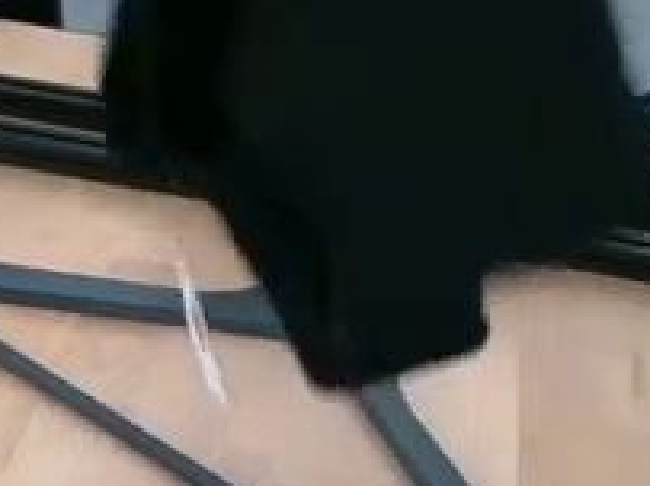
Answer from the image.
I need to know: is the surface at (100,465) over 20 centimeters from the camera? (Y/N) Y
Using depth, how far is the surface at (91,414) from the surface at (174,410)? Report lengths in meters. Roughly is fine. Around 0.04 meters
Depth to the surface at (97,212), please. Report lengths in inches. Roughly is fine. Around 25 inches
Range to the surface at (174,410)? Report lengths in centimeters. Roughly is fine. Around 51 centimeters
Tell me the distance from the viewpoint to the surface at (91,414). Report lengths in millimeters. Around 491 millimeters
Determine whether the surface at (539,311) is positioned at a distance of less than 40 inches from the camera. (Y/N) Y
